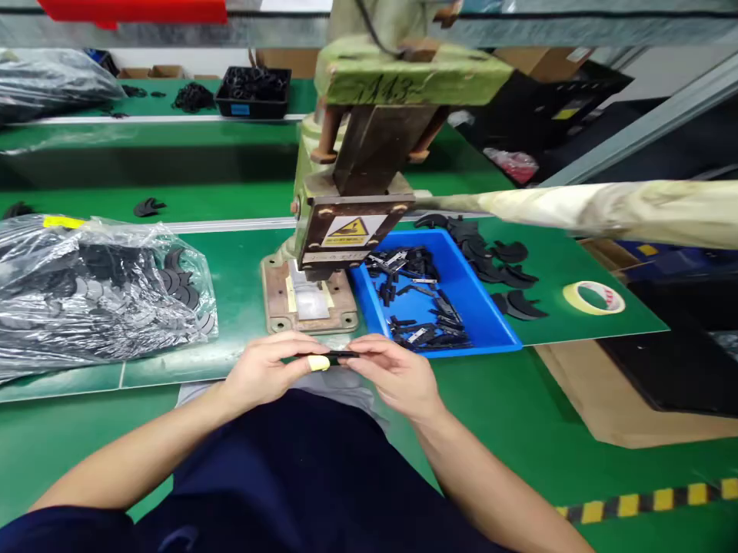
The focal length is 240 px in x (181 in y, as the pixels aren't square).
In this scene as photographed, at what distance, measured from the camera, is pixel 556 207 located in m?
0.165

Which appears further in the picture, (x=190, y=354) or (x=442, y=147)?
(x=442, y=147)

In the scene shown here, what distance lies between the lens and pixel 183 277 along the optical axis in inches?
15.25

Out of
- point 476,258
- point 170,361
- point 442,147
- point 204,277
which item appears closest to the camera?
point 170,361

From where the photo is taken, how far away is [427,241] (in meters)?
0.583

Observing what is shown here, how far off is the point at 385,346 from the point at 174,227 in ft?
1.496

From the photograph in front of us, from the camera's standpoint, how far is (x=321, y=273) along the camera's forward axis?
330 millimetres

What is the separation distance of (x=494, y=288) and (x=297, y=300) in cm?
41.8

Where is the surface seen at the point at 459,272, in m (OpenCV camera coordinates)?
(0.154, -0.009, 0.530)

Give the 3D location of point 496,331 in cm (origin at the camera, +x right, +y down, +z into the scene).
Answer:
(19.0, 11.7, 48.2)

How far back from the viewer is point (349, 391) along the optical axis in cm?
52.1

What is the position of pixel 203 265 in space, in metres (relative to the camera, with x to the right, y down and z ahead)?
(-0.327, -0.031, 0.412)

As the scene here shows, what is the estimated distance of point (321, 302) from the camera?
0.401 metres

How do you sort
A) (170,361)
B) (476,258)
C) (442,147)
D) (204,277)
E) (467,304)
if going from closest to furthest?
(170,361)
(204,277)
(467,304)
(476,258)
(442,147)

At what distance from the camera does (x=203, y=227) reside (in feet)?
1.339

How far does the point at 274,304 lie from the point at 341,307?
117 mm

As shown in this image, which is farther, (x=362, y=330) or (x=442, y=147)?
(x=442, y=147)

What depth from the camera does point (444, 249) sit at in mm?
554

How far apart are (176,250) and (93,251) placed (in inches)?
5.57

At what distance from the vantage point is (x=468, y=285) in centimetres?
51.6

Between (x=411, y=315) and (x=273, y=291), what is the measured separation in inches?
10.49

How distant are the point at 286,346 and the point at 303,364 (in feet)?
0.133

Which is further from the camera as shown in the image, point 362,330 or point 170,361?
point 362,330
